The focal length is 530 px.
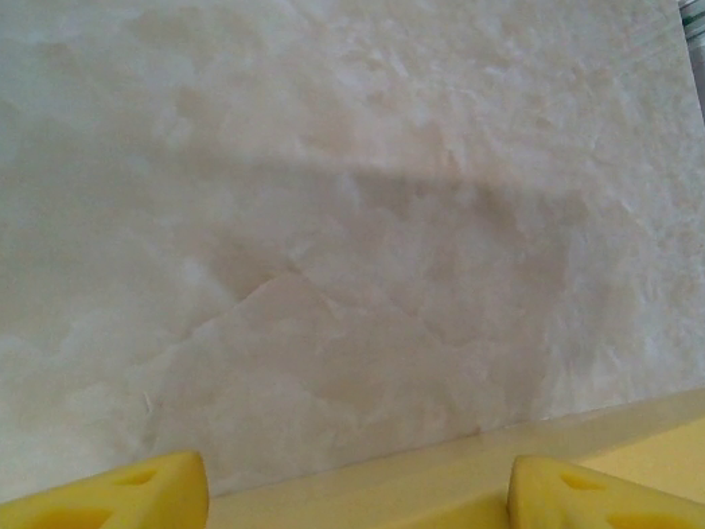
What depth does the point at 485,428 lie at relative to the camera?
0.896ft

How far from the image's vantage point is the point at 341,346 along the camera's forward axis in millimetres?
234

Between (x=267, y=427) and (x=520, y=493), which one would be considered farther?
(x=267, y=427)

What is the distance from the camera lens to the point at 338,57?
0.266 meters

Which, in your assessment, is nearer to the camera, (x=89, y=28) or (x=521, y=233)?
(x=89, y=28)

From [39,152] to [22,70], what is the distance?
0.029m

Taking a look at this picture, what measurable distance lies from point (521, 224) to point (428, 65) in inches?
4.26

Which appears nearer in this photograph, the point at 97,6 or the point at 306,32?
the point at 97,6

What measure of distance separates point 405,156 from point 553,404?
16.9 centimetres

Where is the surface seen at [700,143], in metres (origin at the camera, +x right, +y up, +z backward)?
(0.331, 0.115, -0.504)

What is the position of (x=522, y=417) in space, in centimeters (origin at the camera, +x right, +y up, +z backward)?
(9.5, -8.6, -29.1)

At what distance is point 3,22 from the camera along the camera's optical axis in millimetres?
183

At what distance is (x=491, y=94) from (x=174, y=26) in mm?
194

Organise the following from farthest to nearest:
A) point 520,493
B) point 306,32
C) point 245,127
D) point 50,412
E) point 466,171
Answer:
point 466,171 → point 306,32 → point 245,127 → point 50,412 → point 520,493

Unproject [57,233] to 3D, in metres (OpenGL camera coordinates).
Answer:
(-0.100, 0.010, -0.179)

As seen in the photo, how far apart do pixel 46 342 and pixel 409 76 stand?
0.721 ft

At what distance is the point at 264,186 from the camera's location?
228mm

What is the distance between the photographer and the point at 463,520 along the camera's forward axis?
80 mm

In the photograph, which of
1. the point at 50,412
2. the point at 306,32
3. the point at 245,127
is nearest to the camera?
the point at 50,412

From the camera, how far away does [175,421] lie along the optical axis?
18.8 cm

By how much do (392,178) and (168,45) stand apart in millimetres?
118

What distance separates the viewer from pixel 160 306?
0.634ft

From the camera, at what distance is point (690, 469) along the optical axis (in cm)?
11.7
